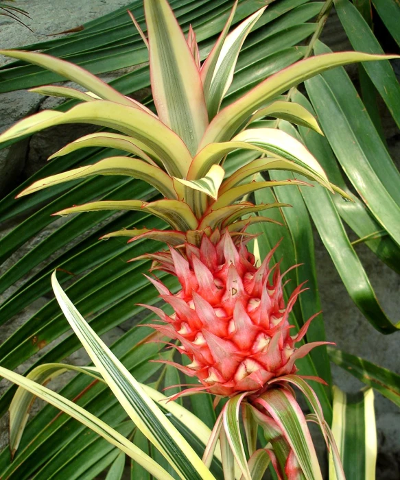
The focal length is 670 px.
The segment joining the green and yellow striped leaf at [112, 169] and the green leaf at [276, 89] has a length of 13.5 cm.
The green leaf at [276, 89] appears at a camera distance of 48.6 cm.
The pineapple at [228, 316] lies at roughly 52.1 cm from the camera.
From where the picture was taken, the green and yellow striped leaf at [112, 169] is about 50.5 cm away.
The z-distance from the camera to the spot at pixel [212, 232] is 55.5 cm.
